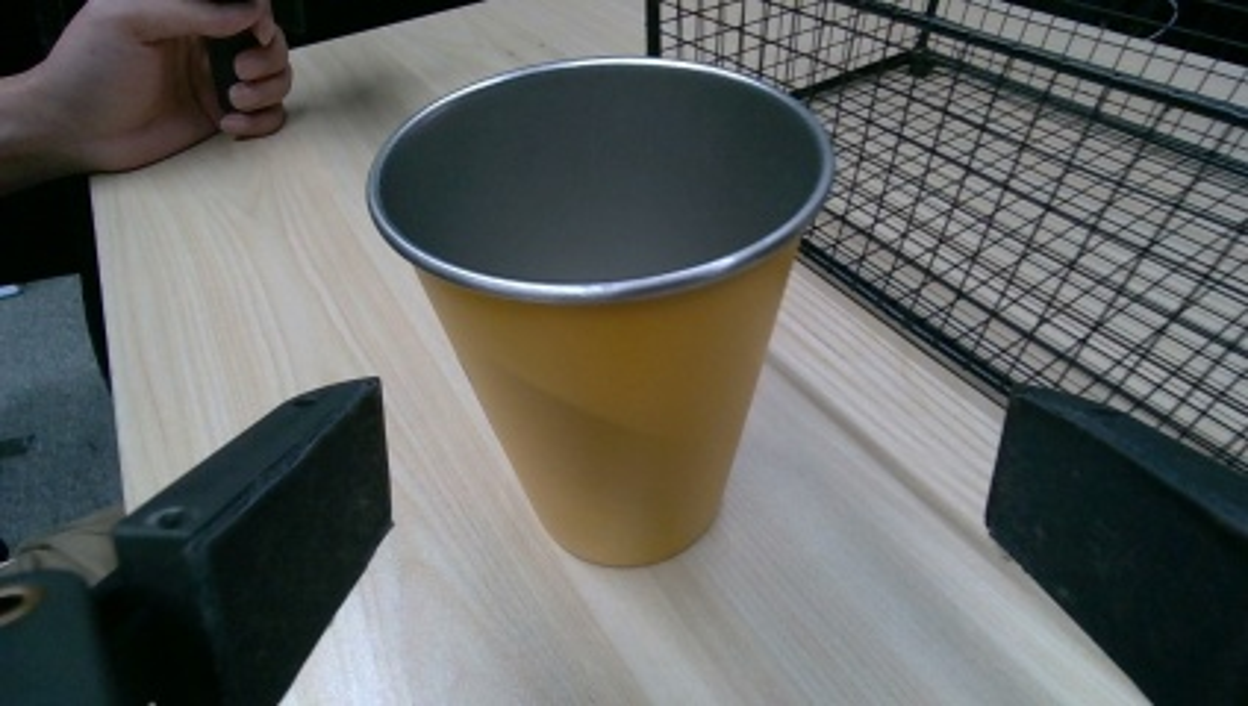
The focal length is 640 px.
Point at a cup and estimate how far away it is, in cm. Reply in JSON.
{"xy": [604, 295], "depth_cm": 9.2}
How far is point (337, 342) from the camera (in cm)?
24.9
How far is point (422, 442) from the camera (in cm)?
21.4
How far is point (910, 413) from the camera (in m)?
0.214
